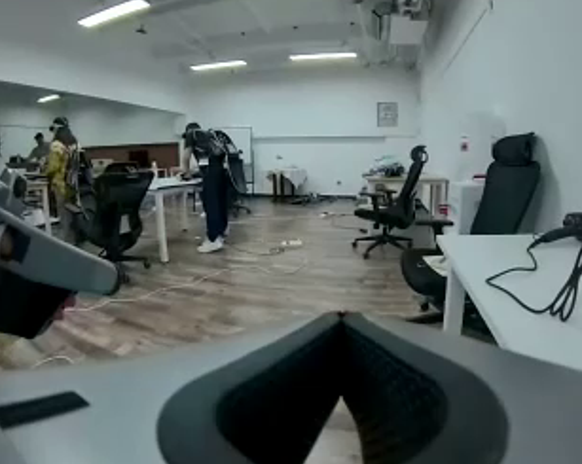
Which object, pixel (545, 358) or pixel (203, 12), has more distance to the camera?
Answer:
pixel (203, 12)
Depth of pixel (311, 57) from the viewer? I need it in m.
Answer:
4.77 m
Give the depth of pixel (122, 141) relative to the camera. I need it in m.
Answer:
5.69 m
Compute the depth of pixel (260, 158) in camera coordinates. I need it in m.
Answer:
5.72 m
